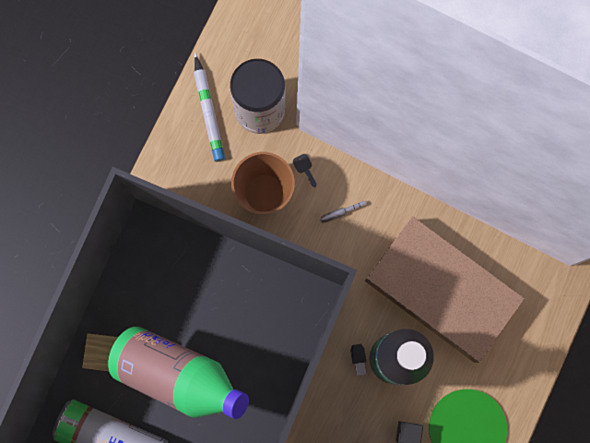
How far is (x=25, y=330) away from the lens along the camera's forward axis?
2.14 meters

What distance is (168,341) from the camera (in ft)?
4.05

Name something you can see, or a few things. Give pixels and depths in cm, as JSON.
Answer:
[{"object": "bottle", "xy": [402, 357], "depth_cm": 115.5}]

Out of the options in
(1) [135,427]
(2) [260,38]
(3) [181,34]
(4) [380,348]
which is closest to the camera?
(4) [380,348]

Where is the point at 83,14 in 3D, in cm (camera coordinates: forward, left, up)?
(223.3, 44.3, 43.4)

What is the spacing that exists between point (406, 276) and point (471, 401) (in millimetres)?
178

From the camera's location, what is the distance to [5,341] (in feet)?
7.00

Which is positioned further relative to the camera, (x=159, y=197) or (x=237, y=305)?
(x=237, y=305)

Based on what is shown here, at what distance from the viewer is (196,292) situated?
4.442 ft

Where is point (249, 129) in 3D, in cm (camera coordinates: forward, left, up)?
(137.2, 5.9, 11.8)

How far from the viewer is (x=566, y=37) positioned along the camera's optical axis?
794 mm

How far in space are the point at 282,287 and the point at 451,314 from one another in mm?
215

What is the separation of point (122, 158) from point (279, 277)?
919 mm

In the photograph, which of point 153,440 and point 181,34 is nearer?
point 153,440

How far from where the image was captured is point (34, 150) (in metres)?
2.19

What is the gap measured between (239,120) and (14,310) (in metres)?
0.97

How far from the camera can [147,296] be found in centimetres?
135.2

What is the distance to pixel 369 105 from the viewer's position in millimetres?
1125
